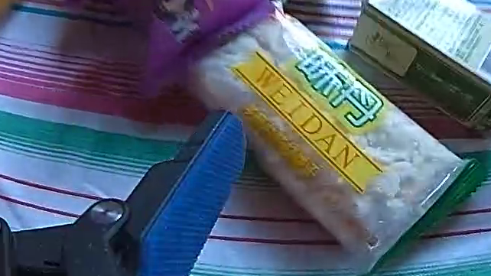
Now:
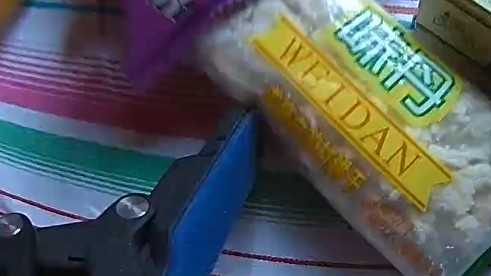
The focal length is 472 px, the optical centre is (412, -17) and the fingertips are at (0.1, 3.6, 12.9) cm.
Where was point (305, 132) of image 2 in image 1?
[273, 135]
